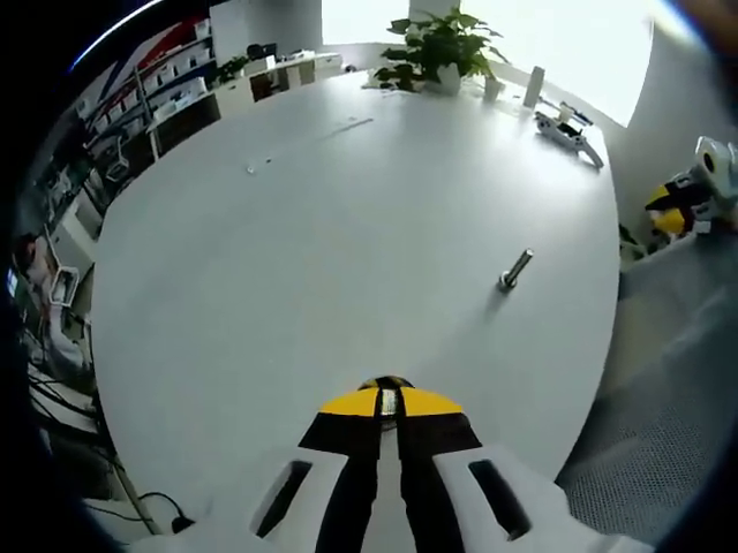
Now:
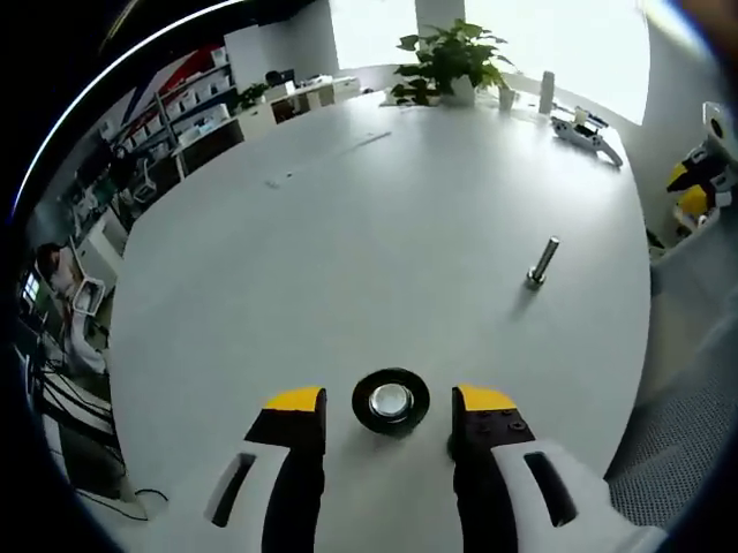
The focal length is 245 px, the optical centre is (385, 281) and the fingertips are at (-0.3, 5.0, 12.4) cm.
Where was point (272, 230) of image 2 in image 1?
[252, 221]
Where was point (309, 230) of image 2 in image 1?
[290, 222]
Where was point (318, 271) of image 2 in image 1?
[298, 265]
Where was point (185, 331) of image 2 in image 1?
[165, 326]
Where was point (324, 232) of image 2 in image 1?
[305, 224]
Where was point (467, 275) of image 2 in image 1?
[442, 275]
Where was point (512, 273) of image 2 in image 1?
[485, 274]
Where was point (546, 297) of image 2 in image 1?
[516, 300]
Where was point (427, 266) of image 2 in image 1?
[404, 264]
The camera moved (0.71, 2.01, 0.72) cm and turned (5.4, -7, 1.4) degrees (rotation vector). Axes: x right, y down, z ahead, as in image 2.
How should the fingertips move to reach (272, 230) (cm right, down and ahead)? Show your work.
Match in image 1: (252, 221)
Lens distortion: too large to triangulate
Depth ≈ 30.3 cm
Right of the camera ≈ -15.4 cm
Down from the camera ≈ -6.9 cm
Offset = (right, down, depth) - fingertips = (-15.4, -6.9, 30.3) - (-0.3, 5.0, 12.4) = (-15.1, -11.9, 17.9) cm
Between the fingers? no
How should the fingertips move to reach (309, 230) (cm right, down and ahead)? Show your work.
Match in image 1: (290, 222)
Lens distortion: too large to triangulate
Depth ≈ 29.2 cm
Right of the camera ≈ -9.6 cm
Down from the camera ≈ -6.4 cm
Offset = (right, down, depth) - fingertips = (-9.6, -6.4, 29.2) - (-0.3, 5.0, 12.4) = (-9.3, -11.4, 16.8) cm
Between the fingers? no
